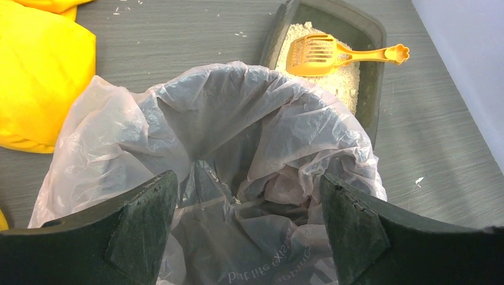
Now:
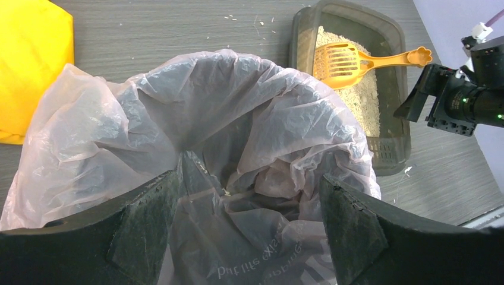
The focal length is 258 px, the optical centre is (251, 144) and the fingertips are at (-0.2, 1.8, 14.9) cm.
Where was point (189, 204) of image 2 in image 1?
[201, 212]
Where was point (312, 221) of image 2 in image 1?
[320, 224]
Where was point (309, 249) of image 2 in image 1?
[318, 252]
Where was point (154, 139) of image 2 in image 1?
[170, 144]
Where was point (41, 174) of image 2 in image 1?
[71, 172]
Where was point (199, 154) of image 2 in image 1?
[211, 163]
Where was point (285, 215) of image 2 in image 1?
[295, 221]
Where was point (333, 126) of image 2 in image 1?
[339, 132]
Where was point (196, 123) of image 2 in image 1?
[208, 132]
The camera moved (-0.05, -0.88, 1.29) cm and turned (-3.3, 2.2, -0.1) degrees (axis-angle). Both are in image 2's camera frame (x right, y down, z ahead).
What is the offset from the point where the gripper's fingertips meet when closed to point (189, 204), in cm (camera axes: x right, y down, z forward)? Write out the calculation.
In image 1: (201, 212)
Lens distortion: small
With the camera's turn undone = (201, 212) rotated by (3.3, -2.2, 0.1) degrees = (191, 197)
Shift in y = 197 - 204 = -7 px, too small to triangulate
Depth ≈ 38.0 cm
Right of the camera = (x - centre x) · depth / focal length = (189 - 251) · 38.0 / 258 = -9.1 cm
Down from the camera = (y - centre y) · depth / focal length = (204 - 144) · 38.0 / 258 = 8.8 cm
From the fingertips = (right, down, depth) - fingertips = (-9.1, 8.8, 38.0) - (-0.2, 1.8, 14.9) = (-8.9, 7.0, 23.1) cm
Would closing now pinch that exact spot? no
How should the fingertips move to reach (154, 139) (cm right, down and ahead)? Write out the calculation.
In image 1: (170, 144)
Lens distortion: small
With the camera's turn undone = (170, 144) rotated by (3.3, -2.2, 0.1) degrees = (159, 129)
Shift in y = 129 - 139 = -10 px
Pixels from centre = 129 - 144 = -15 px
Depth = (focal length · move down - pixels from centre · move ahead) / shift = (258 · (-0.88) - (-15) · 1.29) / (-10) = (-227.04 - (-19.35)) / (-10) = -207.69 / (-10) = 20.8 cm
Right of the camera = (x - centre x) · depth / focal length = (154 - 251) · 20.8 / 258 = -7.8 cm
Down from the camera = (y - centre y) · depth / focal length = (139 - 144) · 20.8 / 258 = -0.4 cm
From the fingertips = (right, down, depth) - fingertips = (-7.8, -0.4, 20.8) - (-0.2, 1.8, 14.9) = (-7.6, -2.2, 5.9) cm
Would closing now pinch that exact spot? no
